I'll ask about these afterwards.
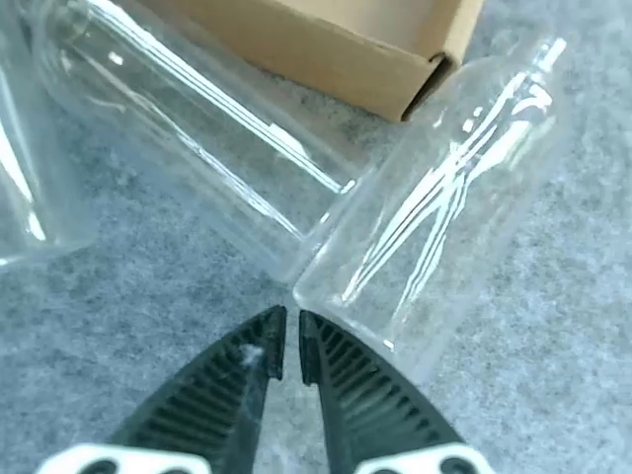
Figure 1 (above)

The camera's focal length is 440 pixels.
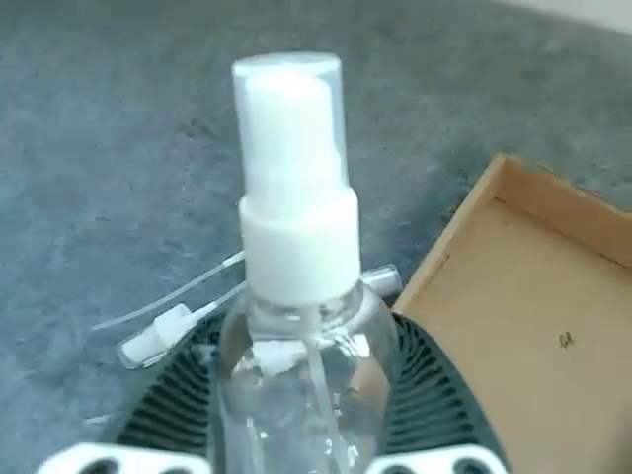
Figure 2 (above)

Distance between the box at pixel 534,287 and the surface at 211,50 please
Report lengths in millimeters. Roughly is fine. 288
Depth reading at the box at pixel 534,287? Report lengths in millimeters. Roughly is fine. 254
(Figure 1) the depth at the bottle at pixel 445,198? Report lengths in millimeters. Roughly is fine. 150
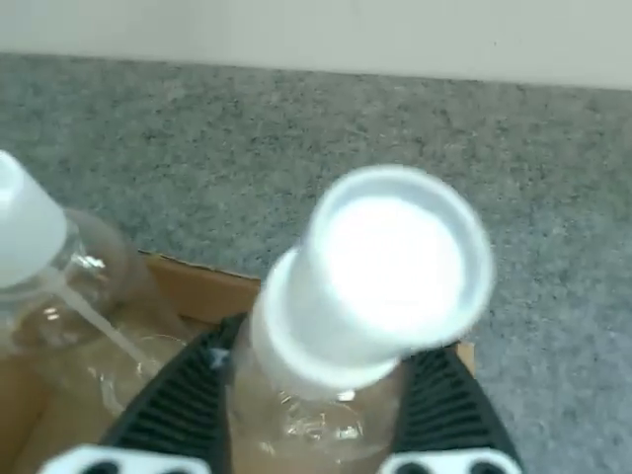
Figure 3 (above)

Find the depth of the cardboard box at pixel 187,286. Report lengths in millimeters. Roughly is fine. 167
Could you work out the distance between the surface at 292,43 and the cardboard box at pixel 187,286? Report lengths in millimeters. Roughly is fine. 180
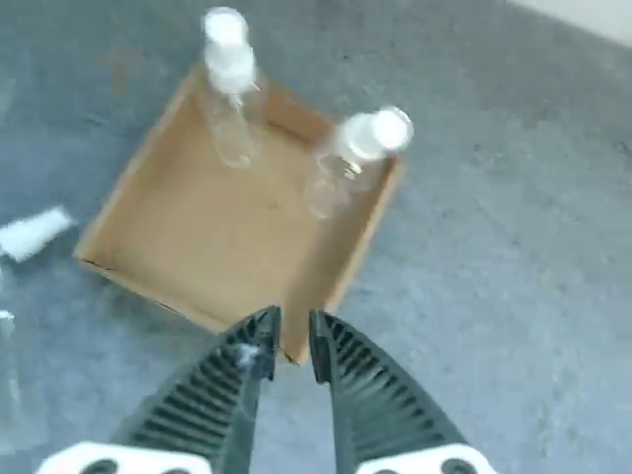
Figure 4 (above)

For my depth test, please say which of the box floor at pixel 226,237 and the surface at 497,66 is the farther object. surface at 497,66
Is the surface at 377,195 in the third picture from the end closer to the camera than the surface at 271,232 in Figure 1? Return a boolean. false
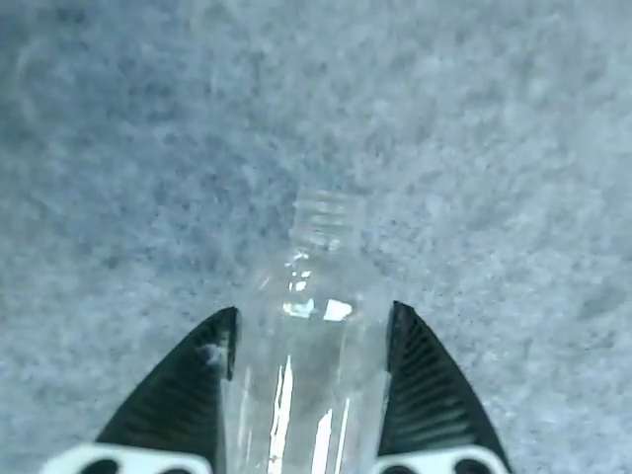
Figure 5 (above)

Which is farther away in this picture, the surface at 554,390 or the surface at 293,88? surface at 554,390
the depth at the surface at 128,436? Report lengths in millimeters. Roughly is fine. 75
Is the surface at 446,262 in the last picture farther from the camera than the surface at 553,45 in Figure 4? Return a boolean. false
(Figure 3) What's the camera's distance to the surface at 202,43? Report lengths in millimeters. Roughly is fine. 280
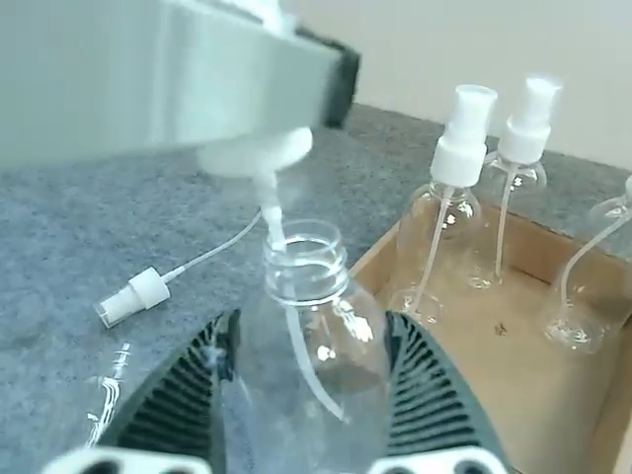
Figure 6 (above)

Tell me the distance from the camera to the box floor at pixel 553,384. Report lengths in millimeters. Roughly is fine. 250
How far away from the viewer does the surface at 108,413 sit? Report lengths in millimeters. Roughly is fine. 238
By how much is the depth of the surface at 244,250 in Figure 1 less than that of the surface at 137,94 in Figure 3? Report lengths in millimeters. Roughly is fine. 129
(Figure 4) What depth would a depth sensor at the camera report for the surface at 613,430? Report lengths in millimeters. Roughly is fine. 336
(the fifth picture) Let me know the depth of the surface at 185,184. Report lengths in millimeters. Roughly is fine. 123
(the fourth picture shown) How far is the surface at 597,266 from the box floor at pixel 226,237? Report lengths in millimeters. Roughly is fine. 290
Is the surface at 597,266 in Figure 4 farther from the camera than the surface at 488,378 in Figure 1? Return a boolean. true
